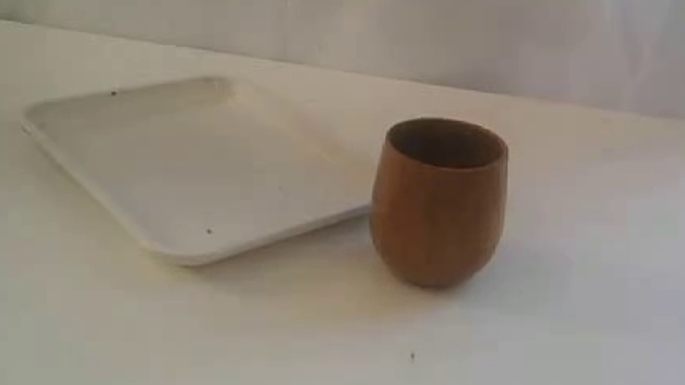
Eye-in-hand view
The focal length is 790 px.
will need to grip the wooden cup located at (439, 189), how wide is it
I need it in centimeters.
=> 6.8 cm.
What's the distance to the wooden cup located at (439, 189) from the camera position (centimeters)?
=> 39.7 cm.
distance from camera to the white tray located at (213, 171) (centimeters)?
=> 53.5 cm.
